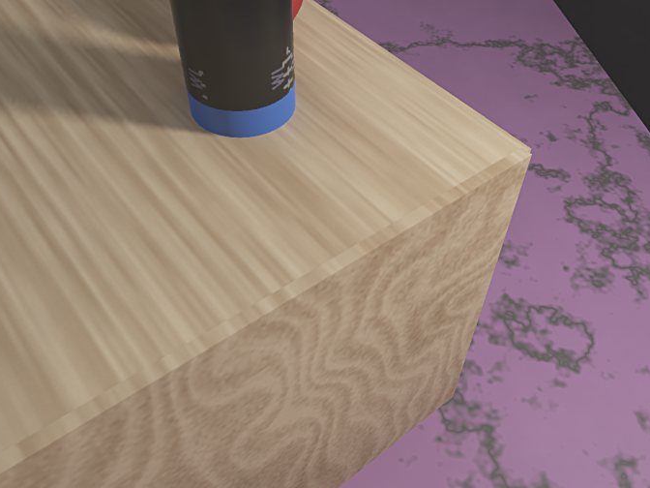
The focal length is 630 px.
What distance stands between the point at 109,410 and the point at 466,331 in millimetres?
241

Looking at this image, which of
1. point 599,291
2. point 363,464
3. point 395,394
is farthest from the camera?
point 599,291

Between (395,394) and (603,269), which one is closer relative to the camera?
(395,394)

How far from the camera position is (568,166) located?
24.93 inches

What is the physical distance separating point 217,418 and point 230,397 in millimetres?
12

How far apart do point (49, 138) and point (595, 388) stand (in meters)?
0.403

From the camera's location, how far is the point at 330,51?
1.128ft

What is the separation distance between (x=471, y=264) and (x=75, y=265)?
0.188 meters

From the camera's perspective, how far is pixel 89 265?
0.800ft

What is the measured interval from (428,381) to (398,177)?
0.173 meters

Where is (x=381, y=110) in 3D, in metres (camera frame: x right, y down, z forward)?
(0.028, -0.065, 0.310)

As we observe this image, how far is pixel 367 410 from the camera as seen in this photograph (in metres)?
0.360

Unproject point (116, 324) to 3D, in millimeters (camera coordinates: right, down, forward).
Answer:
(-73, 28, 226)

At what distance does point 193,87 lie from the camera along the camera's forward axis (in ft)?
0.930

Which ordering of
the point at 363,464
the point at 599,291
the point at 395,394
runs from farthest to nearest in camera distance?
1. the point at 599,291
2. the point at 363,464
3. the point at 395,394

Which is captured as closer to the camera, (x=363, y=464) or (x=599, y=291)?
(x=363, y=464)

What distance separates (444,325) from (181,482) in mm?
164

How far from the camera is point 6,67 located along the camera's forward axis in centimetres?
33.0

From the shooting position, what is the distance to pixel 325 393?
0.307m

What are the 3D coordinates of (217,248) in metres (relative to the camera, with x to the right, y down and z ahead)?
(-0.042, 0.002, 0.250)

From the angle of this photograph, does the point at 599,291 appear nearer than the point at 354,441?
No

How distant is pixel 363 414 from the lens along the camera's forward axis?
0.361 metres

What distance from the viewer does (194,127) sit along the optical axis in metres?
0.299
